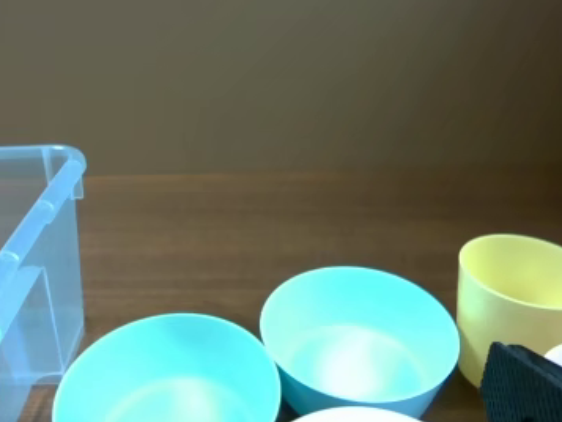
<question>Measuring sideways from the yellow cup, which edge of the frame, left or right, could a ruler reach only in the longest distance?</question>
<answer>Left</answer>
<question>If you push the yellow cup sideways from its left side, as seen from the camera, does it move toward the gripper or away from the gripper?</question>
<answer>Away from the gripper</answer>
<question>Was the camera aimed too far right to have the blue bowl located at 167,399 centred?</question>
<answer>Yes</answer>
